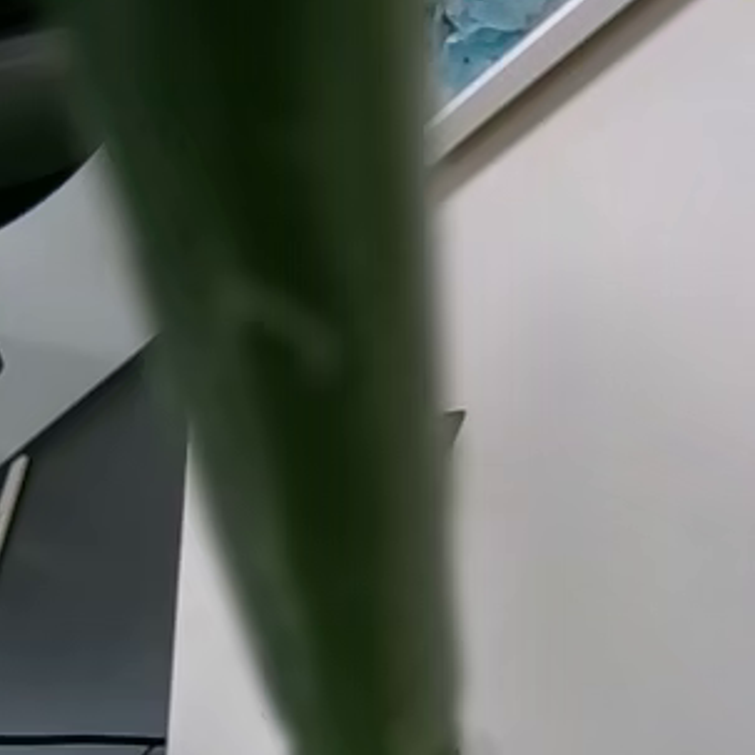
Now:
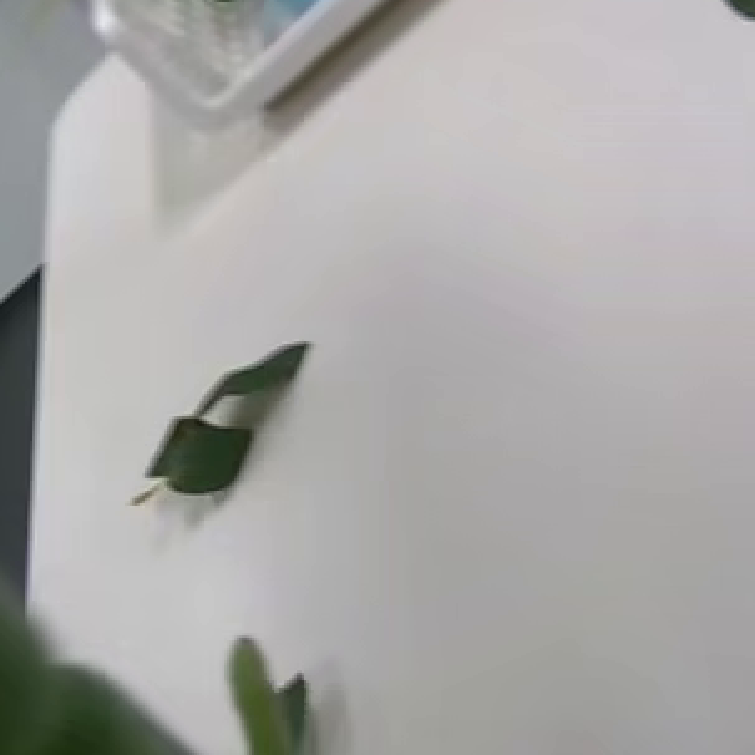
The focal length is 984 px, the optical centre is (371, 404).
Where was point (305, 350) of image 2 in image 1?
[462, 419]
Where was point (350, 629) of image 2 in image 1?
[505, 708]
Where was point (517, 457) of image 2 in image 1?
[686, 541]
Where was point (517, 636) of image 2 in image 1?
[687, 730]
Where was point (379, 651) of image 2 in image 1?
[537, 734]
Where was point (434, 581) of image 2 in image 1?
[597, 665]
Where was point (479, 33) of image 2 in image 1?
[644, 107]
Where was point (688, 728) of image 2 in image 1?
out of view
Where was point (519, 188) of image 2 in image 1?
[687, 264]
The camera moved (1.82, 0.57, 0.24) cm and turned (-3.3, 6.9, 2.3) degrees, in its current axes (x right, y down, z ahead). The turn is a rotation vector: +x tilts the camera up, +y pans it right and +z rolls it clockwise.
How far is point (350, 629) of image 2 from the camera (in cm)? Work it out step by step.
Same point in image 1: (505, 708)
Lens distortion: small
With the camera's turn undone = (505, 708) rotated by (3.3, -6.9, -2.3) degrees = (395, 641)
Parallax in x = 395 − 350 = 45 px
Pixels from centre = 395 − 371 = 24 px
Depth = (focal length × move right − pixels from centre × move ahead) ÷ parallax = (984 × 1.82 − 24 × 0.24) ÷ 45 = (1790.88 − 5.76) ÷ 45 = 1785.12 ÷ 45 = 39.7 cm
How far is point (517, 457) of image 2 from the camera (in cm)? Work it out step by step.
Same point in image 1: (686, 541)
Lens distortion: small
With the camera's turn undone = (686, 541) rotated by (3.3, -6.9, -2.3) degrees = (562, 470)
Parallax in x = 562 − 517 = 45 px
Pixels from centre = 562 − 371 = 191 px
Depth = (focal length × move right − pixels from centre × move ahead) ÷ parallax = (984 × 1.82 − 191 × 0.24) ÷ 45 = (1790.88 − 45.84) ÷ 45 = 1745.04 ÷ 45 = 38.8 cm
